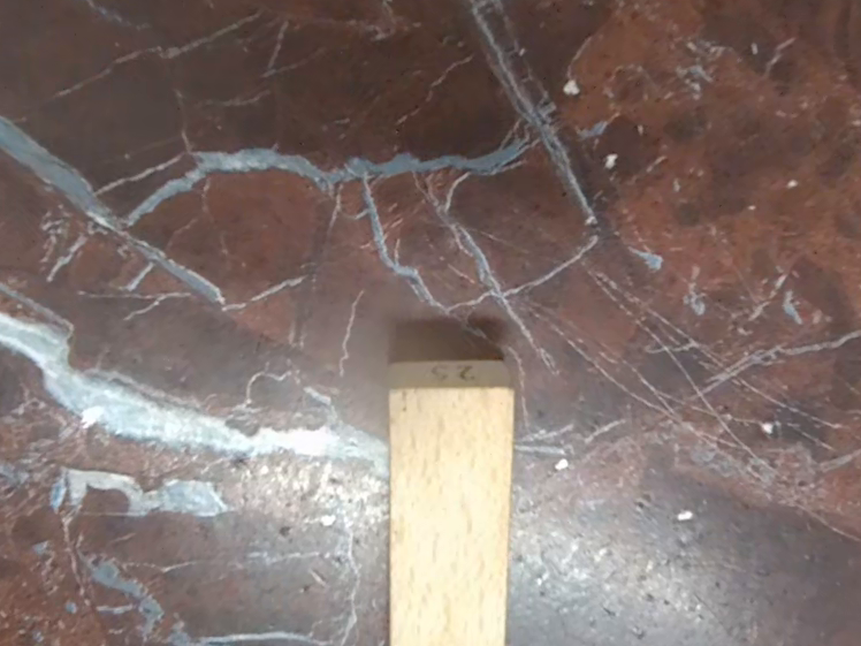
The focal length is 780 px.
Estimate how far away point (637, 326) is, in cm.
16.2
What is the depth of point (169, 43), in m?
0.14
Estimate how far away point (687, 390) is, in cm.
16.6
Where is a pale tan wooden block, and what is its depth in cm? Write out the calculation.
Location: (450, 397)
Edge pixels: (390, 546), (507, 547)
Span in pixels = √((507 − 390)² + (547 − 546)²) = 117 px
Physical span ≈ 2.4 cm
Distance = focal length × physical span / span in pixels = 780 × 2.4 / 117 = 16.0 cm
